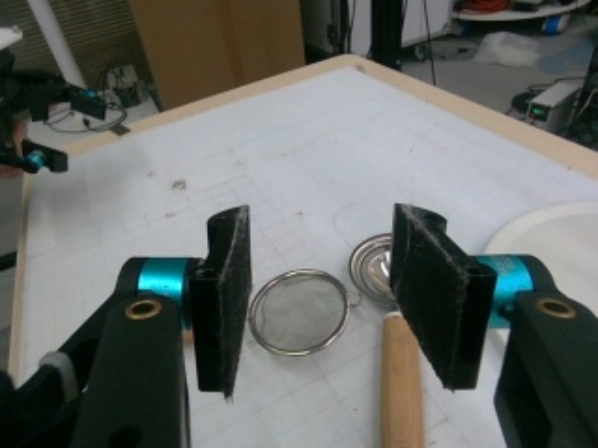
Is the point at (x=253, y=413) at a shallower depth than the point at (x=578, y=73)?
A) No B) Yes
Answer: B
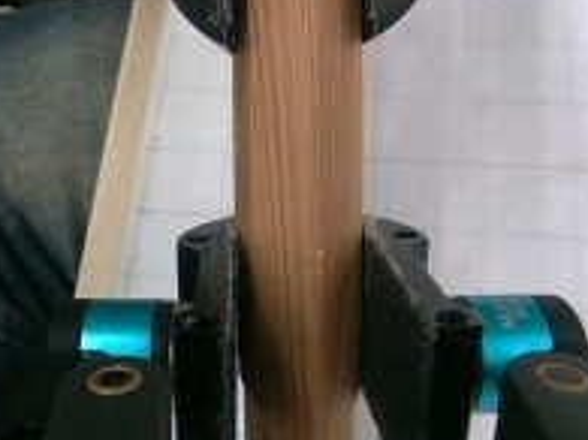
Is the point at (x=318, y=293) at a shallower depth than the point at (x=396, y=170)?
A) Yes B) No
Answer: A
